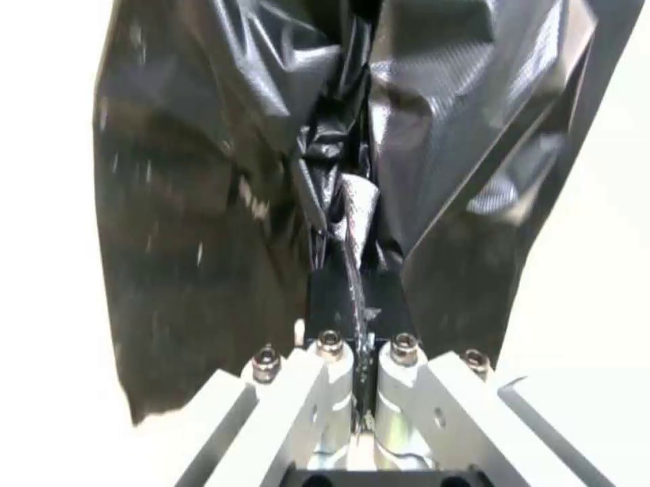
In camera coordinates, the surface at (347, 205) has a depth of 126 mm.
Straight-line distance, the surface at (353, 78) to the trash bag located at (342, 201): 37 mm.
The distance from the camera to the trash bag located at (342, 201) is 126 mm.
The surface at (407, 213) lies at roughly 127 mm from the camera.
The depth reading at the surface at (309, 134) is 127 mm.
